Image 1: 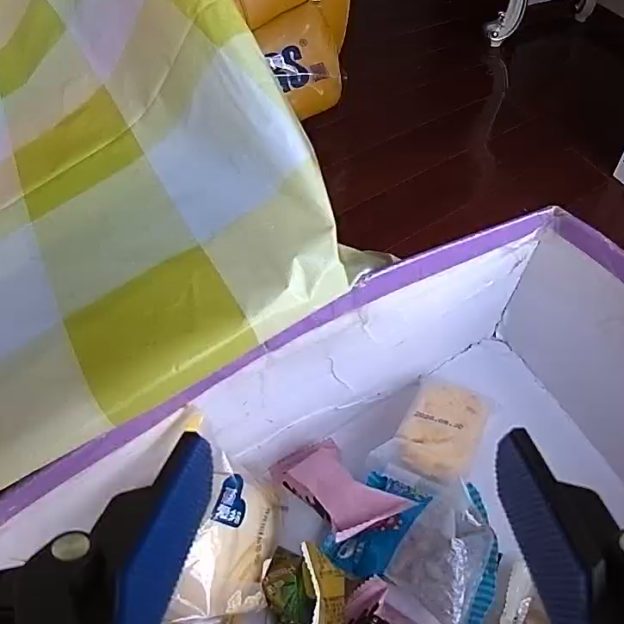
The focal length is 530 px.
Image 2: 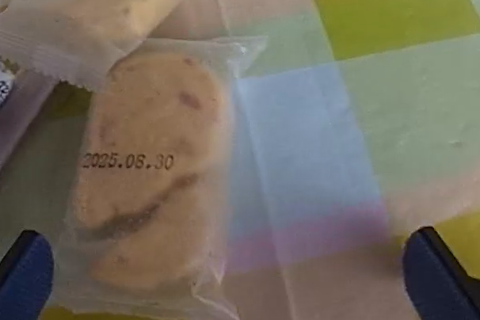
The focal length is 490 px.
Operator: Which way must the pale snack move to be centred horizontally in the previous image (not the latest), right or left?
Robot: left
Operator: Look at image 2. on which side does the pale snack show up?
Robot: left
